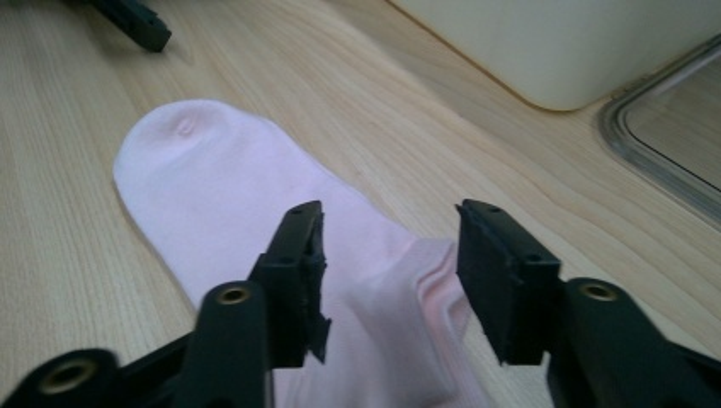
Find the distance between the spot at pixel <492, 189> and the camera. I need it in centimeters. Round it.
Close to 18 centimeters.
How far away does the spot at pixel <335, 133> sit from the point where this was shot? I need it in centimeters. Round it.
It's about 20 centimeters away.
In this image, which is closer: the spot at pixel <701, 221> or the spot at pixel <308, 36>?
The spot at pixel <701, 221>, I think.
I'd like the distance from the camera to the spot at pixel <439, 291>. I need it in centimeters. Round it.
15 centimeters.
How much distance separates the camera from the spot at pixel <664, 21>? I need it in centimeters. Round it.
Roughly 18 centimeters from the viewpoint.
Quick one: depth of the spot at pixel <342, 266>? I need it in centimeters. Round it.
15 centimeters or so.
